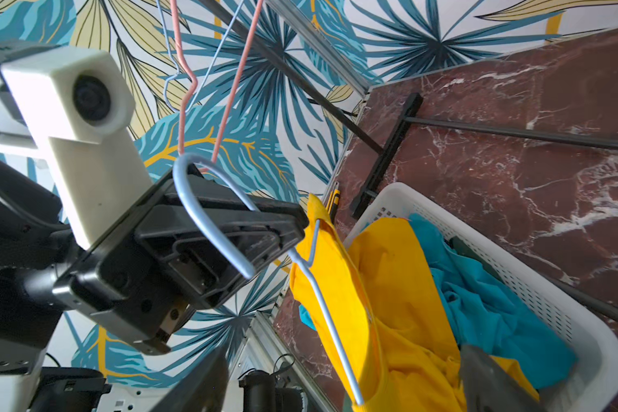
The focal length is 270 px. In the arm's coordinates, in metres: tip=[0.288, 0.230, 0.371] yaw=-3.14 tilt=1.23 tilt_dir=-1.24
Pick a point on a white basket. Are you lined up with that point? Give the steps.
White basket: at (576, 399)
Spot straight below the gripper: (556, 406)
Gap right in the image ≈ 0.031 m
Gap up in the image ≈ 0.000 m
Image right, in the arm's axes = (cos(yaw), sin(yaw)) = (cos(-3.14), sin(-3.14)) = (-1.000, -0.002)
Image up, in the arm's axes = (-sin(yaw), cos(yaw)) = (0.002, -1.000)
Move = gap right × image right + gap up × image up = 0.031 × (-1.000, -0.002) + 0.000 × (0.002, -1.000) = (-0.031, 0.000) m
New position = tip + move = (0.288, 0.230) + (-0.031, 0.000) = (0.257, 0.230) m
Length of the move = √((-0.031)² + 0.000²) = 0.031 m
Lined up (within 0.02 m)? 0.031 ≥ 0.02, so no
